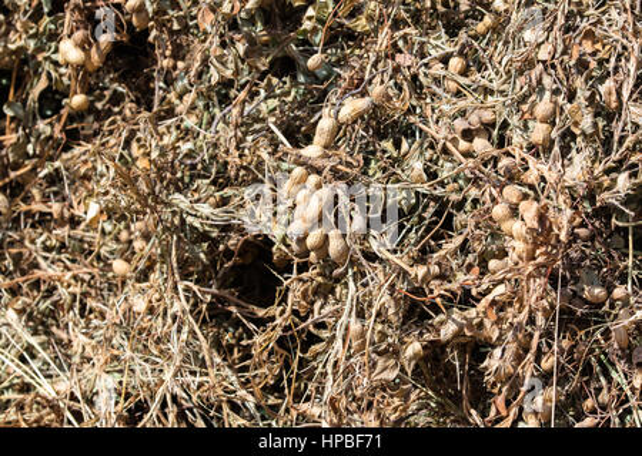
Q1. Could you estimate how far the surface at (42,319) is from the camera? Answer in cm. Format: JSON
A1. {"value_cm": 127.2}

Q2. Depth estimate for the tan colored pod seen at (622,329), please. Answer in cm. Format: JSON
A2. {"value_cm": 102.5}

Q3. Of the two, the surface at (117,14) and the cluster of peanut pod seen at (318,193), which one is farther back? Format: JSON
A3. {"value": "surface at (117,14)"}

